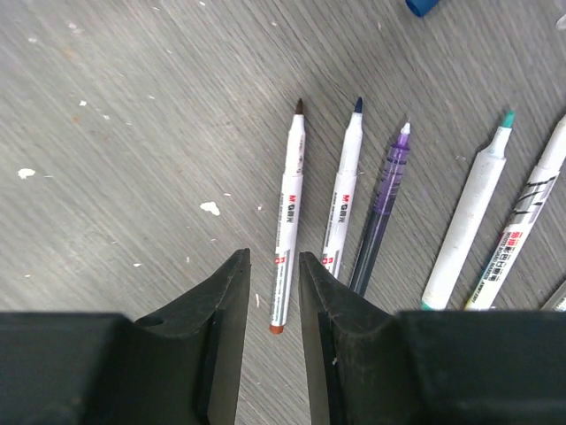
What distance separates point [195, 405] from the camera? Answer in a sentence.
The z-distance from the camera to point [195, 405] is 6.6 cm.
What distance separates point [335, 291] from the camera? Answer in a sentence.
The z-distance from the camera to point [335, 291] is 9.6 cm.
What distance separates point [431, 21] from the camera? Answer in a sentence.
The z-distance from the camera to point [431, 21] is 14.6 cm.
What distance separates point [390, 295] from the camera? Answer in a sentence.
The z-distance from the camera to point [390, 295] is 20.2 cm.
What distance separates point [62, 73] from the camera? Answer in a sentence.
The z-distance from the camera to point [62, 73] is 16.9 cm.
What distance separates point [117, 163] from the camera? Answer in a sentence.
The z-distance from the camera to point [117, 163] is 18.6 cm.
